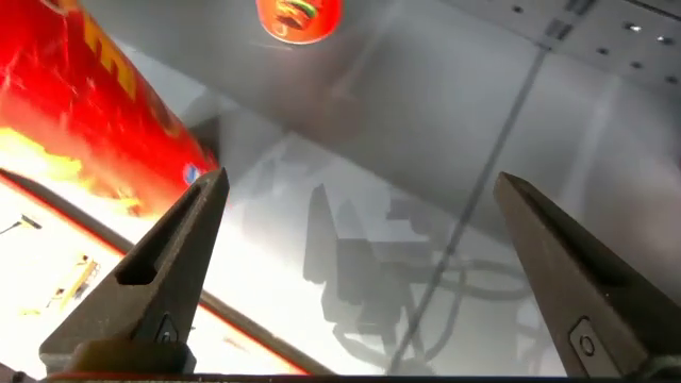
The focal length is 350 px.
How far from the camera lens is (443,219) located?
254 mm

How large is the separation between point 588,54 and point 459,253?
0.686ft

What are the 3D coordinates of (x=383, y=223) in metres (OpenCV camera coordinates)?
(0.032, 0.024, 0.253)

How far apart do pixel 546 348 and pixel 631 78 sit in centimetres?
23.6

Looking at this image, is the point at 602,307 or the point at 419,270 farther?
the point at 419,270

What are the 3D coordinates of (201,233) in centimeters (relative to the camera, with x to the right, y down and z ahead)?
(-3.9, 1.2, 10.0)

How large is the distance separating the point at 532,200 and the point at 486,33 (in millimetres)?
261

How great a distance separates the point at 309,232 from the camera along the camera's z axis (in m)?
0.251

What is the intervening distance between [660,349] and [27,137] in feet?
0.547

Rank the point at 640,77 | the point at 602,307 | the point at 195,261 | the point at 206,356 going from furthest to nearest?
1. the point at 640,77
2. the point at 206,356
3. the point at 195,261
4. the point at 602,307

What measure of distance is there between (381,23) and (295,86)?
0.100 m

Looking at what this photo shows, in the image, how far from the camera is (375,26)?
31.2cm

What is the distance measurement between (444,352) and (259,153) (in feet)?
0.630

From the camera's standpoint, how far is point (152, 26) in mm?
311

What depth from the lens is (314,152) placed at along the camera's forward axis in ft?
0.891

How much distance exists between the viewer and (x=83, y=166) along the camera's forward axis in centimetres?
13.2

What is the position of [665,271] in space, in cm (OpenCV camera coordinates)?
(23.0, 5.8, 24.4)

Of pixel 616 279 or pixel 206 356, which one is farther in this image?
pixel 206 356

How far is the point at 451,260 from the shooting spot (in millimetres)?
245

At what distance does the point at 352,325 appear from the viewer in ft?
0.753

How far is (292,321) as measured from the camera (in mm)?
230

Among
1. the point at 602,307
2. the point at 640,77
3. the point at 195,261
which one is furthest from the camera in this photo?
the point at 640,77

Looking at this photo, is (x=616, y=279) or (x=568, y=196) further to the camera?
(x=568, y=196)
